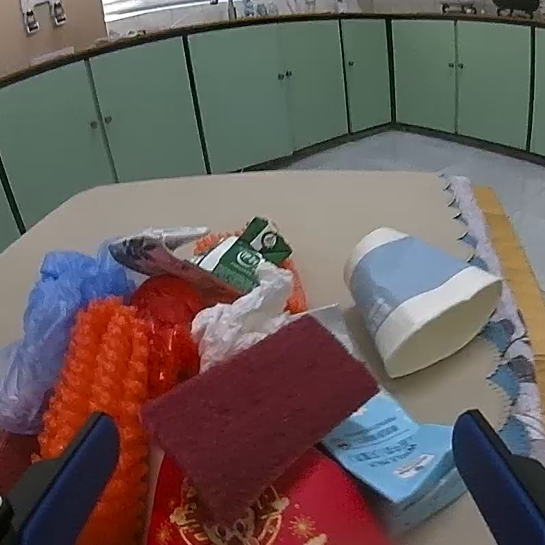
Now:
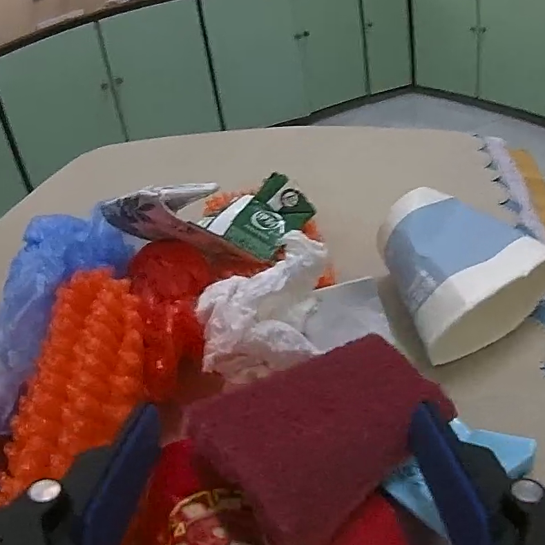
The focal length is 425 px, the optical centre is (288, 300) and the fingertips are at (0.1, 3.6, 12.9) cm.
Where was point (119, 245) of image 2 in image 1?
[122, 280]
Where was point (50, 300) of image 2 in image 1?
[71, 323]
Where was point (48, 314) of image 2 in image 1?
[68, 334]
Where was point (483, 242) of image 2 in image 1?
[433, 273]
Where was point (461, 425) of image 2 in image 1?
[411, 422]
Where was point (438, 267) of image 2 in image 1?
[393, 295]
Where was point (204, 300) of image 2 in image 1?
[197, 322]
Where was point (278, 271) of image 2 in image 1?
[255, 294]
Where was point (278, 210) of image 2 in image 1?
[259, 250]
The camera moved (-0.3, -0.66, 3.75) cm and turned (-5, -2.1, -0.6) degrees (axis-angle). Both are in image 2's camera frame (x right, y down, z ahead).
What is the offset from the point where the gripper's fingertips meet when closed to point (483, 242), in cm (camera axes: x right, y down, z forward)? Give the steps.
Same point in image 1: (433, 273)
Lens distortion: too large to triangulate
Depth ≈ 18.2 cm
Right of the camera ≈ 9.1 cm
Down from the camera ≈ -2.7 cm
From the fingertips = (right, down, depth) - fingertips = (9.1, -2.7, 18.2) - (0.1, 3.6, 12.9) = (9.0, -6.3, 5.3) cm
Between the fingers? no
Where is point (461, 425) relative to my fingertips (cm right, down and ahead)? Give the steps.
Same point in image 1: (411, 422)
Lens distortion: too large to triangulate
Depth ≈ 13.8 cm
Right of the camera ≈ 6.1 cm
Down from the camera ≈ 4.4 cm
From the fingertips = (right, down, depth) - fingertips = (6.1, 4.4, 13.8) - (0.1, 3.6, 12.9) = (6.0, 0.8, 0.9) cm
Between the fingers? no
